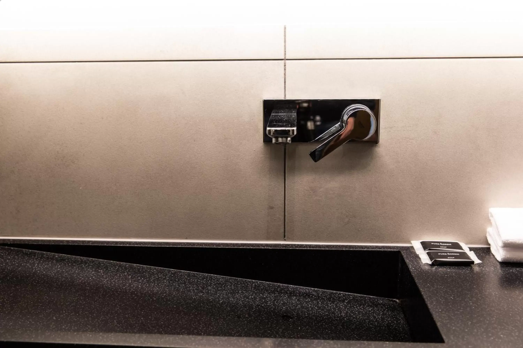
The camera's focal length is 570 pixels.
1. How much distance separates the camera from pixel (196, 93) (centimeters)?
103.8 centimeters
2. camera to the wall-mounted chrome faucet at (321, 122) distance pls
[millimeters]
1010 millimeters
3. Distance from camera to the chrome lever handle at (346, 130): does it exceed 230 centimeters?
no
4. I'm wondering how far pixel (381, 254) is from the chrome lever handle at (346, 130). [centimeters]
24.6 centimeters
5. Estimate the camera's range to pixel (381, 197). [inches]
41.0 inches
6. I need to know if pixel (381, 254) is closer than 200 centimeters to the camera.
yes
